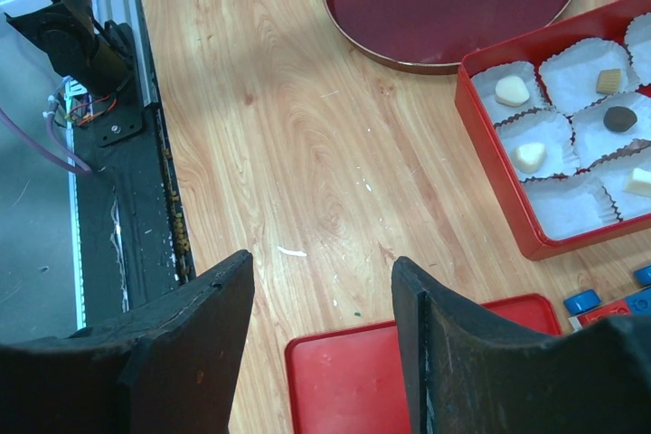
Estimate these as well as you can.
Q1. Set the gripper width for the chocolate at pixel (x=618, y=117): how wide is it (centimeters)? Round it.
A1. 3 cm

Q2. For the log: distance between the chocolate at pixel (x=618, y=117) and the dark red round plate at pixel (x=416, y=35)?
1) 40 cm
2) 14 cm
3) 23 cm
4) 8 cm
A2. 3

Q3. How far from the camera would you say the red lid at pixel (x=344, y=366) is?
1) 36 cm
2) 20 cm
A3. 1

